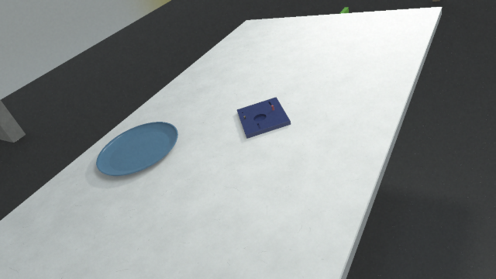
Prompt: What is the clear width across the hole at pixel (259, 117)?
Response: 0.035 metres

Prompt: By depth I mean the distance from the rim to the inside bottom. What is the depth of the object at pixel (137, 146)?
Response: 0.013 metres

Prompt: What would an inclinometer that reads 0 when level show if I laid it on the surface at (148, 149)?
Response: 0°

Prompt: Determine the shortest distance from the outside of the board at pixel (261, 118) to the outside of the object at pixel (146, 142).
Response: 0.171 metres

